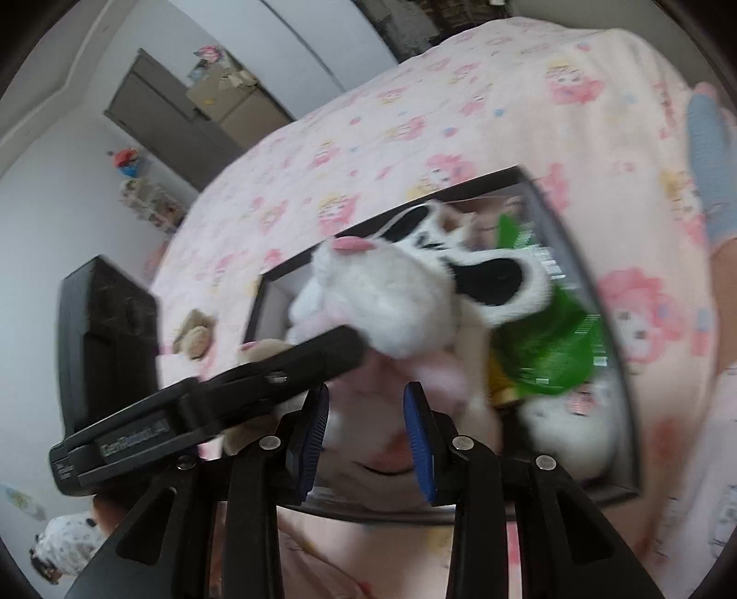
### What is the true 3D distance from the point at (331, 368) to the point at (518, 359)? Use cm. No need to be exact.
11 centimetres

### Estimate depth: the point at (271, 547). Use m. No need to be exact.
0.04 metres

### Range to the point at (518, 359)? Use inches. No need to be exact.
6 inches

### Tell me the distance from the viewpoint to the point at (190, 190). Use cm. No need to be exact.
236 centimetres

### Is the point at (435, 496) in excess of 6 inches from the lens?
No

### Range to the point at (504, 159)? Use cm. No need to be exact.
27 centimetres

